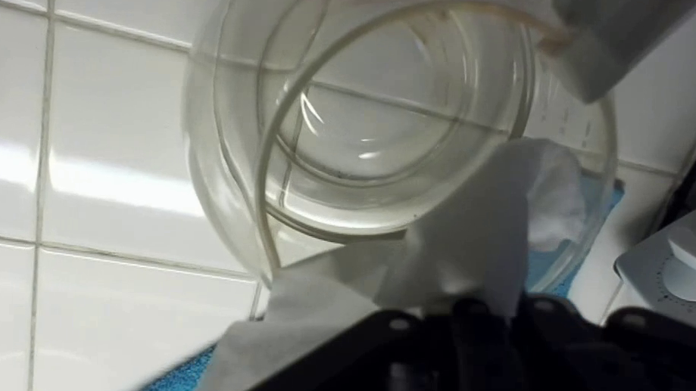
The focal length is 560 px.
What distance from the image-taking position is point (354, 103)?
277 mm

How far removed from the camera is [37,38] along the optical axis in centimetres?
25.2

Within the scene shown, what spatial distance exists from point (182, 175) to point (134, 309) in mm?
87

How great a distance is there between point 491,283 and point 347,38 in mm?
162

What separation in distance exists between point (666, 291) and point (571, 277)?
66 millimetres

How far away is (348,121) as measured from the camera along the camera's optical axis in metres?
0.280

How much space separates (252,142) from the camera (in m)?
0.278

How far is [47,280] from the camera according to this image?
0.299 meters

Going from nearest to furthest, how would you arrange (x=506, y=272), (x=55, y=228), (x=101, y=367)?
(x=506, y=272), (x=55, y=228), (x=101, y=367)

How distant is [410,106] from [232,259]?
126 mm

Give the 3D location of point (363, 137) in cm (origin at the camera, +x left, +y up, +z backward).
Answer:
(-0.8, 3.0, -28.5)

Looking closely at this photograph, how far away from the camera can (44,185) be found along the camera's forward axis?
27.8 centimetres

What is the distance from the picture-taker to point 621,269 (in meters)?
0.306

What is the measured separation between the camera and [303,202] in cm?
29.3

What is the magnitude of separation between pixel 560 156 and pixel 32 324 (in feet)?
0.945

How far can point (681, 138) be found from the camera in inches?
12.11

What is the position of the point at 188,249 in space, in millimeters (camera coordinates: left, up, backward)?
(84, -29, -301)

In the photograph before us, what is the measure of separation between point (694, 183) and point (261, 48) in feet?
0.850

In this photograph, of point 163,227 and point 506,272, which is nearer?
point 506,272

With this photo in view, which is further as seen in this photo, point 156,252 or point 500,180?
point 156,252

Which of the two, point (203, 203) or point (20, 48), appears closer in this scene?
point (20, 48)

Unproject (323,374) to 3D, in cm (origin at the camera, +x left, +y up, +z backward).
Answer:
(0.5, -3.3, -10.2)

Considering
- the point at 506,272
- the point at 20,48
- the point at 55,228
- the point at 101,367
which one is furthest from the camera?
the point at 101,367
